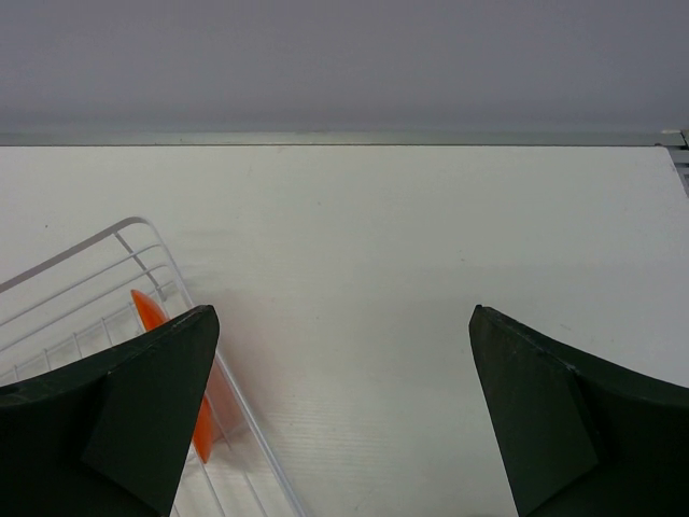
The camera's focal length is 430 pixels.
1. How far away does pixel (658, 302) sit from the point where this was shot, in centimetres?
43.3 centimetres.
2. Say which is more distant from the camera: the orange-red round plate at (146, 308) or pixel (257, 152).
Pixel (257, 152).
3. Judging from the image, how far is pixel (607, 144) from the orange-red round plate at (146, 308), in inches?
22.2 inches.
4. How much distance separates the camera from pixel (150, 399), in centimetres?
10.1 centimetres.
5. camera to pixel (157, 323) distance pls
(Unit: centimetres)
31.0 centimetres.
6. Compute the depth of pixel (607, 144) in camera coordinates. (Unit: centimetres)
53.7 centimetres.
